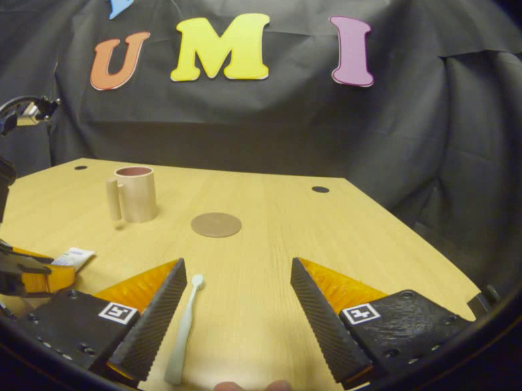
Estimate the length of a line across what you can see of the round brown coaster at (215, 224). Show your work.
Real span ≈ 8.5 cm
Opposite edges: (191, 225), (241, 225)
Span in the image = 241 − 191 = 50 px
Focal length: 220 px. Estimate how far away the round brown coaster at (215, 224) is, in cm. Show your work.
Depth = focal length × real span ÷ span in the image = 220 × 8.5 ÷ 50 = 37.4 cm
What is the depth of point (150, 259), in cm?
23.8
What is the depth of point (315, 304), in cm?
8.2
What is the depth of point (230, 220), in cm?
36.1
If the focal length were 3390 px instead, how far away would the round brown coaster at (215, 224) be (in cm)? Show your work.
Depth = focal length × real span ÷ span in the image = 3390 × 8.5 ÷ 50 = 576.3 cm
